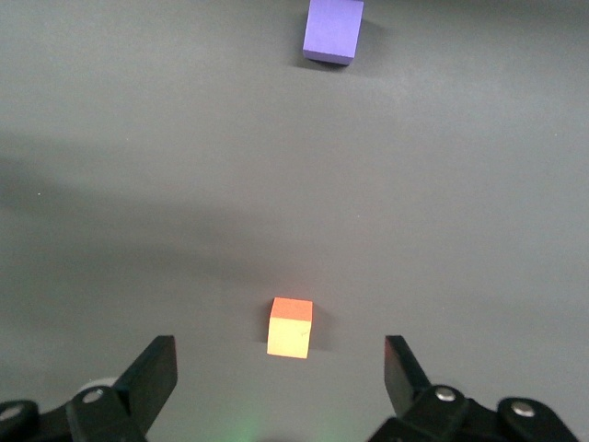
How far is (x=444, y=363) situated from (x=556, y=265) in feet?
0.741

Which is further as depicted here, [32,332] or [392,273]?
[32,332]

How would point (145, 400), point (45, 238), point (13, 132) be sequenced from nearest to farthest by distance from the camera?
point (145, 400)
point (13, 132)
point (45, 238)

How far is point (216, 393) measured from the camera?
0.615 metres

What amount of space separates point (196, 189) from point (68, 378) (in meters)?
0.424

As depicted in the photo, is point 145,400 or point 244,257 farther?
point 244,257

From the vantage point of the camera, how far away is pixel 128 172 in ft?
1.712

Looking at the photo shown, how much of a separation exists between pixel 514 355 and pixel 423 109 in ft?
1.374

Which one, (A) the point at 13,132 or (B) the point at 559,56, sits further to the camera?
(A) the point at 13,132

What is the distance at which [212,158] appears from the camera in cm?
51.0

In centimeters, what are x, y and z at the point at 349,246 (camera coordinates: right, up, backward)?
(7.8, -3.6, -53.4)

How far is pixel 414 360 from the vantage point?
126 millimetres

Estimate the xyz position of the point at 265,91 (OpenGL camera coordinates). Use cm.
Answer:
(-4.3, 17.8, -48.3)

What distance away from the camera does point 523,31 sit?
0.449m

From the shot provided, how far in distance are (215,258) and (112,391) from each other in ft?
1.434

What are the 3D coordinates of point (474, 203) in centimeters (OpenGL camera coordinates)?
(25.4, 2.6, -50.8)

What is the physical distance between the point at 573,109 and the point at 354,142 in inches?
11.47

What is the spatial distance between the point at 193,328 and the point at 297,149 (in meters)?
0.335

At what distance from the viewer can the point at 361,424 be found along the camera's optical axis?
617mm

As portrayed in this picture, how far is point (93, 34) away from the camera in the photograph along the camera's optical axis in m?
0.475

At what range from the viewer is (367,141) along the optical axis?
1.619 feet

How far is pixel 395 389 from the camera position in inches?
5.26

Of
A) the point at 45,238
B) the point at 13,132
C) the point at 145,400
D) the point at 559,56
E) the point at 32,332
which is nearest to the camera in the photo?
the point at 145,400
